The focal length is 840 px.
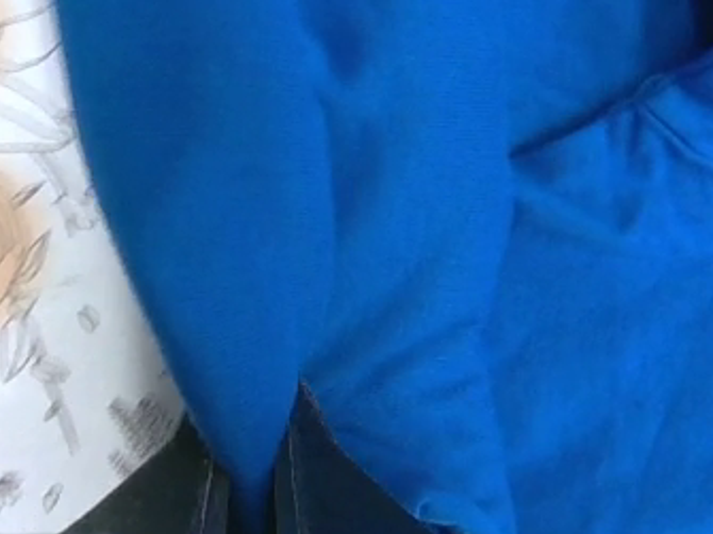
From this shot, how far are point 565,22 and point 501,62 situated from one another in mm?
16

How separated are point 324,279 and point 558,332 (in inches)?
1.91

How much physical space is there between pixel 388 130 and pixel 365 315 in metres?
0.033

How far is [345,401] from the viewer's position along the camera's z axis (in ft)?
0.502

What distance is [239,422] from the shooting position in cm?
11.6

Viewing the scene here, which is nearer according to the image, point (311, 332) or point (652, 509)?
point (311, 332)

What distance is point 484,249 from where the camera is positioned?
0.158 metres

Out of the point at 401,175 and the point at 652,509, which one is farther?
the point at 652,509

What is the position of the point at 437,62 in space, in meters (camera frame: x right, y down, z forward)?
(0.014, -0.036, 0.153)

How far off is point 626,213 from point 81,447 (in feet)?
0.371

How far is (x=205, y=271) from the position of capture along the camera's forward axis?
0.146 meters

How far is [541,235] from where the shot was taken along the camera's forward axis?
16.4 centimetres

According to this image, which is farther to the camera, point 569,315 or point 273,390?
point 569,315

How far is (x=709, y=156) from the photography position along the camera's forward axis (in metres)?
0.167

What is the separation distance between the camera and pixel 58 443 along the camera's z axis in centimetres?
15.4

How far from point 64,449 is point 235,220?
5.6cm

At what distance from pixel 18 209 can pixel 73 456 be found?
48 mm

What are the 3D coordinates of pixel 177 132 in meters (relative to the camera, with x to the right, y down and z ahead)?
(-0.032, -0.024, 0.147)

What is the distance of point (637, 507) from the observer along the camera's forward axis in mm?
172

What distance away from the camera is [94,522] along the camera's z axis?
0.266 feet

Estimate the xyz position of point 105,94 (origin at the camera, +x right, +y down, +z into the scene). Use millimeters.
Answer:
(-45, -31, 146)
